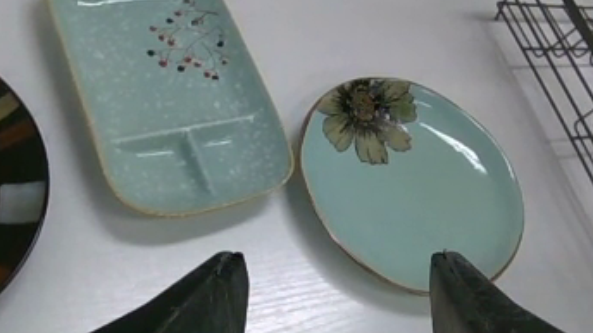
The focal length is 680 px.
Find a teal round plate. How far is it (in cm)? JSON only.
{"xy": [409, 180], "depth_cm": 54.3}
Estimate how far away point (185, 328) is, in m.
0.100
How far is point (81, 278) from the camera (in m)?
0.400
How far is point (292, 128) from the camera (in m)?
0.526
